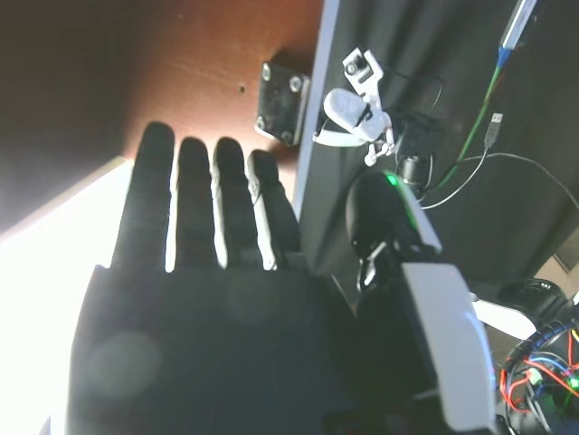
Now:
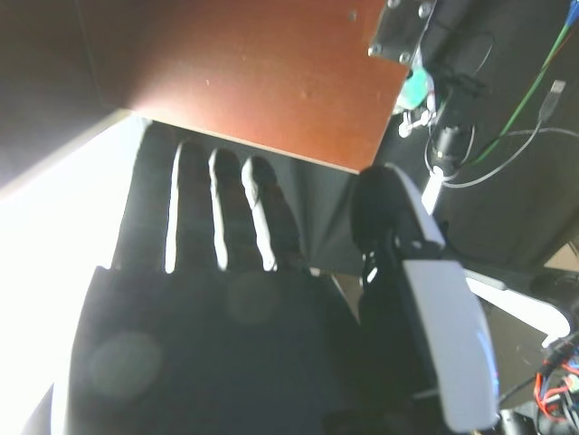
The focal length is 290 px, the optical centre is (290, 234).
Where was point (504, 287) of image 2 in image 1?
[476, 298]
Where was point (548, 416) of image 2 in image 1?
[516, 409]
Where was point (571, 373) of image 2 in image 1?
[531, 367]
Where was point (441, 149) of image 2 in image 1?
[406, 175]
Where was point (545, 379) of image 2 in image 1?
[508, 374]
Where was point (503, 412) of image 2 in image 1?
hidden
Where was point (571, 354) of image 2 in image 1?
[531, 350]
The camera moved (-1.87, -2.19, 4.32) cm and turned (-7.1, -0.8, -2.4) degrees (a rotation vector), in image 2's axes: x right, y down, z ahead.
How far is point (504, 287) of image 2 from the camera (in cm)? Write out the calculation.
In image 1: (476, 298)
Lens distortion: too large to triangulate
Depth ≈ 43.6 cm
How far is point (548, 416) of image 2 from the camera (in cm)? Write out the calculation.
In image 1: (516, 409)
Lens distortion: too large to triangulate
Depth ≈ 27.2 cm
